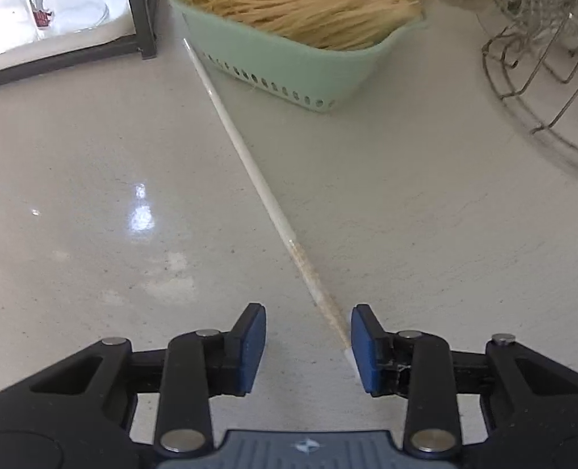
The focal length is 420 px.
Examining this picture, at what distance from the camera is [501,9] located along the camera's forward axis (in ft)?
1.047

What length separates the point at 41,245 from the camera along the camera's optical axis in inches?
8.04

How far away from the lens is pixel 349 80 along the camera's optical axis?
0.211 meters

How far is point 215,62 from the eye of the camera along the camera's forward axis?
0.820 feet

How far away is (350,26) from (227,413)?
0.203 m

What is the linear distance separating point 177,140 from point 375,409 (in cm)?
18.0

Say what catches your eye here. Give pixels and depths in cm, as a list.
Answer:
- white chopstick [260,176]: 22.7 cm
- counter [25,222]: 21.0 cm

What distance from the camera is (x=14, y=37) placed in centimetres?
26.6

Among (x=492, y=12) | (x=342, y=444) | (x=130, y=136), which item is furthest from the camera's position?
(x=492, y=12)

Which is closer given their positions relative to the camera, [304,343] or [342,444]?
[342,444]

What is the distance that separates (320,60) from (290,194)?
0.234ft

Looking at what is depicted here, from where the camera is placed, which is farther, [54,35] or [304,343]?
[54,35]

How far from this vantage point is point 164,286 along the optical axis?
197mm

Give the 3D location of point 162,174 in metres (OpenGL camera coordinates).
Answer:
(-0.070, 0.033, -0.228)

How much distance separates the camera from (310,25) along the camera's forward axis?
0.216m

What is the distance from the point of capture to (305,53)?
187 mm

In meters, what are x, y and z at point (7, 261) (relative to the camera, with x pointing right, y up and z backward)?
(-0.157, -0.016, -0.199)

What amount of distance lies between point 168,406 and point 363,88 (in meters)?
0.244
